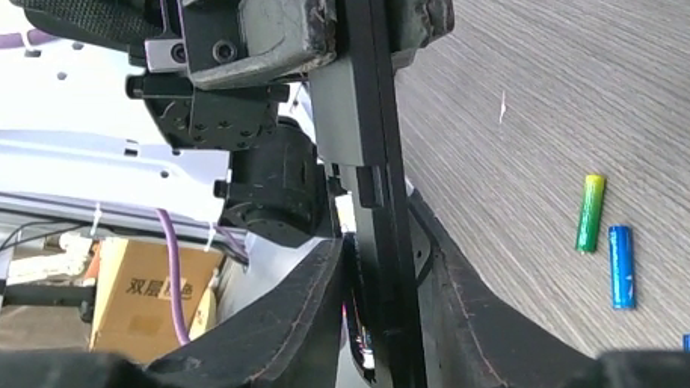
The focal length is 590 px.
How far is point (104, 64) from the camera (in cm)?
30.8
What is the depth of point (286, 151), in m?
0.442
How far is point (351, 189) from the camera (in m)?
0.128
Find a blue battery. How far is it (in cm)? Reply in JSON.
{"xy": [618, 236], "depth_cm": 30.2}
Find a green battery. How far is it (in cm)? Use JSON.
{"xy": [588, 228], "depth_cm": 32.2}
